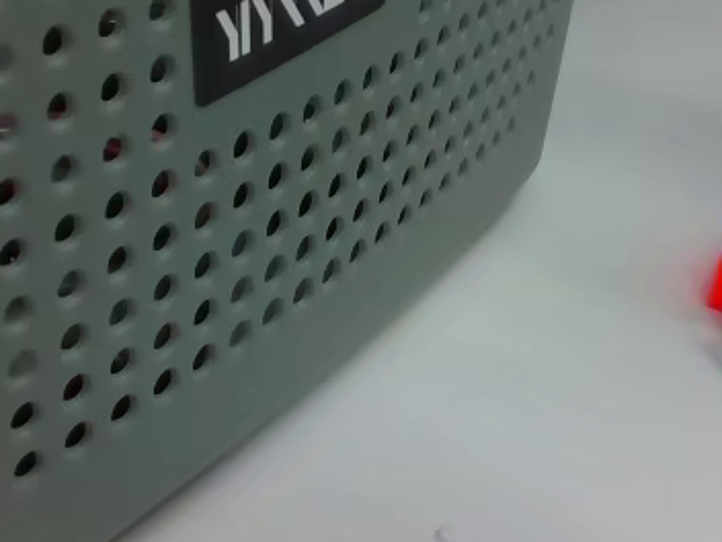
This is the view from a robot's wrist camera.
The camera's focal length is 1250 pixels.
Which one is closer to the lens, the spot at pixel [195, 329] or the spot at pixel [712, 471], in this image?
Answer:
the spot at pixel [195, 329]
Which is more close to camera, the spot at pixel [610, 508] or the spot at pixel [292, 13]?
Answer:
the spot at pixel [292, 13]
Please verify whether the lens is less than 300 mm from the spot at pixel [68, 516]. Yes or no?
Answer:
yes
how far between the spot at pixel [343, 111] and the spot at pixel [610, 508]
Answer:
102 mm
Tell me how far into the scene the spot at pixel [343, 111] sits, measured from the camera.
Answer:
246 mm
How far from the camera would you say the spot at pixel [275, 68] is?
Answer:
220 mm
